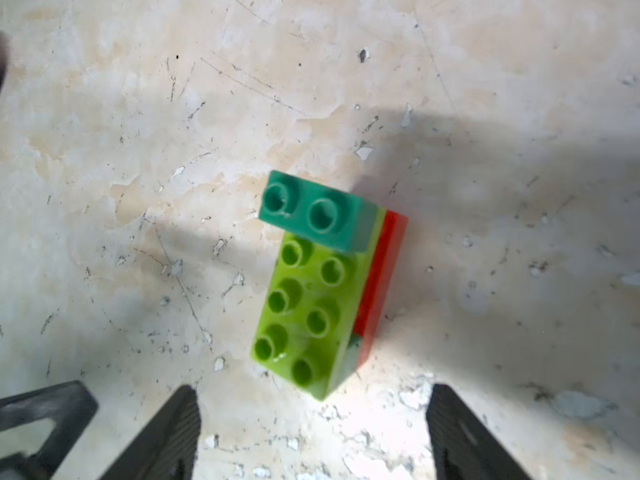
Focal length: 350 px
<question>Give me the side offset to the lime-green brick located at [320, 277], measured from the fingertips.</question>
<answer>About 0.5 centimeters right.</answer>
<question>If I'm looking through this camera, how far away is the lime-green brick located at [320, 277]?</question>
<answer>Approximately 11.3 centimeters.</answer>
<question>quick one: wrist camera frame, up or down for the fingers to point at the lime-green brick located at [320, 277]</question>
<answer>It has to go up to point at the lime-green brick located at [320, 277].</answer>
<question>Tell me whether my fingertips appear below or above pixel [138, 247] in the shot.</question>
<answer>In the shot, the fingertips are below pixel [138, 247].</answer>
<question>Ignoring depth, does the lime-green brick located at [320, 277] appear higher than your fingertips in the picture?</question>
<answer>Yes.</answer>
